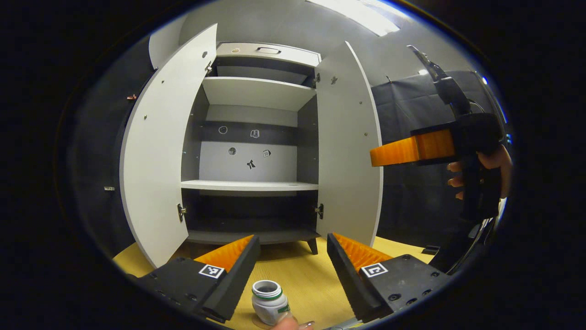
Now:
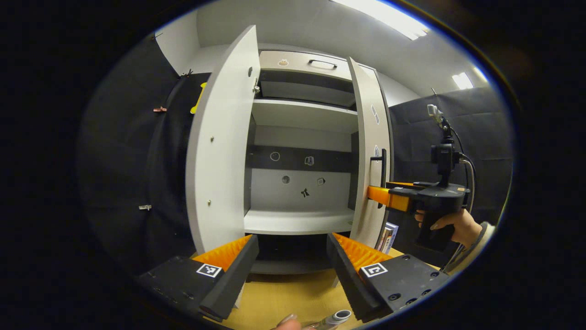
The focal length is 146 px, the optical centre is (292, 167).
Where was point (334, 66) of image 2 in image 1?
[279, 51]
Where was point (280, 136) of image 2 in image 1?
[230, 113]
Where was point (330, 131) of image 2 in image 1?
[276, 109]
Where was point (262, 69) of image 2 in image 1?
[217, 56]
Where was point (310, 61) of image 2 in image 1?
[258, 48]
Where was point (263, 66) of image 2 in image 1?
[218, 54]
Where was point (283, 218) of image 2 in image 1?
[224, 182]
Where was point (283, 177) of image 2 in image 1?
[229, 149]
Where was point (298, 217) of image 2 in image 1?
[240, 182]
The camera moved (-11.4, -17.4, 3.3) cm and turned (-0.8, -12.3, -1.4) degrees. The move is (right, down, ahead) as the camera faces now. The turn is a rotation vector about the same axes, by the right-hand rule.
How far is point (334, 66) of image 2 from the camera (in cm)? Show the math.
Match in image 1: (279, 51)
Lens distortion: too large to triangulate
Depth ≈ 44.9 cm
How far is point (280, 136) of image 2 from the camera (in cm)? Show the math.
Match in image 1: (230, 113)
Lens distortion: too large to triangulate
Depth ≈ 70.9 cm
